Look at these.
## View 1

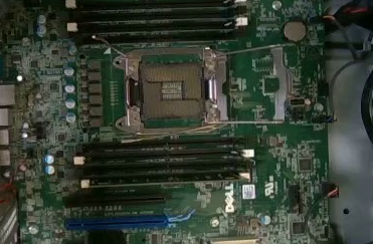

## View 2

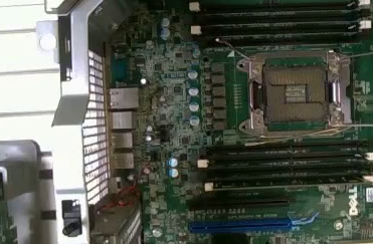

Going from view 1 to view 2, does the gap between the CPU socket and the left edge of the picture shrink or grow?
Grow

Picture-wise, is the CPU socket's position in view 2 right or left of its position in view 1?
Right

